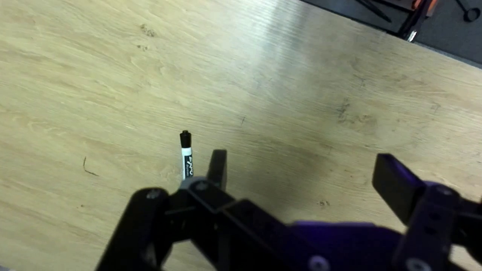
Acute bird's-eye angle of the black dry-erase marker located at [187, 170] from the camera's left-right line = 88 degrees
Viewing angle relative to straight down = 14 degrees
